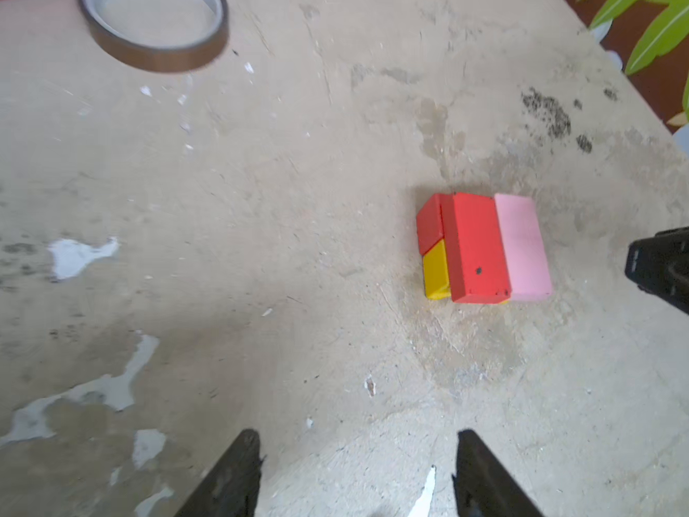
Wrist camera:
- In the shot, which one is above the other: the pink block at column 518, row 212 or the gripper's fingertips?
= the pink block at column 518, row 212
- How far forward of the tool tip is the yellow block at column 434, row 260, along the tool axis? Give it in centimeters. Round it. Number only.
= 13
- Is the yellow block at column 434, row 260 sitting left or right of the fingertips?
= right
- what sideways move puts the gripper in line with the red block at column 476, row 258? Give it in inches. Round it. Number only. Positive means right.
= 3
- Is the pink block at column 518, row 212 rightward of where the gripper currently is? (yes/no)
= yes
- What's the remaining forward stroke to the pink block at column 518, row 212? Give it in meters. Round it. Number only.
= 0.14
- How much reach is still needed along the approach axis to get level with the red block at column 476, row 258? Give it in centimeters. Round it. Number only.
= 11
